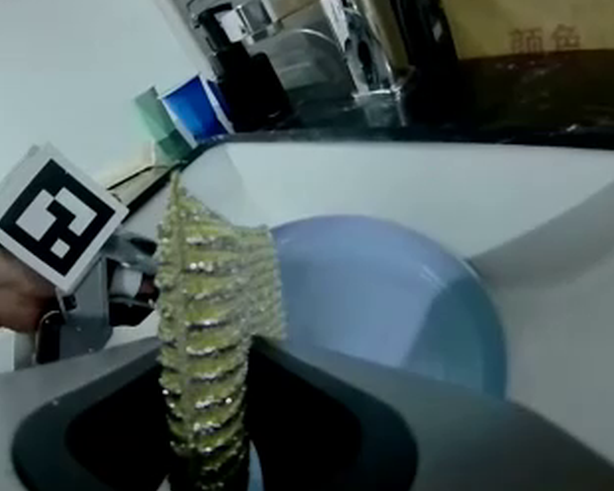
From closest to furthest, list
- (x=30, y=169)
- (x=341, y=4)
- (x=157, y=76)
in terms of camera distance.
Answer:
(x=30, y=169)
(x=341, y=4)
(x=157, y=76)

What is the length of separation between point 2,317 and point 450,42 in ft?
1.372

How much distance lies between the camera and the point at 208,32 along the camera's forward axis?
0.260 meters

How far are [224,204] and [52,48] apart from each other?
2118mm

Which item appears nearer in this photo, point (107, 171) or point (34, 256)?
point (34, 256)

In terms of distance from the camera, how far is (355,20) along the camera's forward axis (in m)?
0.195

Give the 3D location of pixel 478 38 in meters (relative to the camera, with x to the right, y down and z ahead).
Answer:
(0.158, -0.165, 0.214)

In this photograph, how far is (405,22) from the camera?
0.697 feet

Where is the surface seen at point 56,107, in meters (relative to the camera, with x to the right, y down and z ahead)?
(-1.626, -0.873, 1.362)

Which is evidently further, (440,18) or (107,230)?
(440,18)

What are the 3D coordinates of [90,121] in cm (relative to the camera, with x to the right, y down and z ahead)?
(-147.7, -82.9, 156.9)

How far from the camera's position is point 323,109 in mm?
272

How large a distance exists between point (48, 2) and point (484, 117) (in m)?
2.490

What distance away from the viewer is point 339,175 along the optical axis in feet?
0.905

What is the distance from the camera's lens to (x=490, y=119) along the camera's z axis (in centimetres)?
16.9

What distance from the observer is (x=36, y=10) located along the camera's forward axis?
1027mm

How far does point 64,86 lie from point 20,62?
0.345m

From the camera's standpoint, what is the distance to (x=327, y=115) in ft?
0.851

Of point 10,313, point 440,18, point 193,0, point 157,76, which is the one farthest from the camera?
point 157,76

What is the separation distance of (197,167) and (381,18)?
272mm

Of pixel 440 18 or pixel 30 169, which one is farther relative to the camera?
pixel 440 18

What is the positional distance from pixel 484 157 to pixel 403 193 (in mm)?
72

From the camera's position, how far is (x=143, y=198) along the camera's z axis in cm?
32.2
